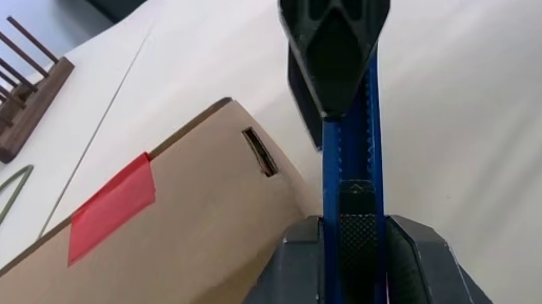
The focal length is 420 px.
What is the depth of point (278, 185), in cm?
12.6
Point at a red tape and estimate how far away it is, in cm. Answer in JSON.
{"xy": [128, 191], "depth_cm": 17.5}
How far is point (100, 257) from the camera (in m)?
0.155
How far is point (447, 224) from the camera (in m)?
0.179
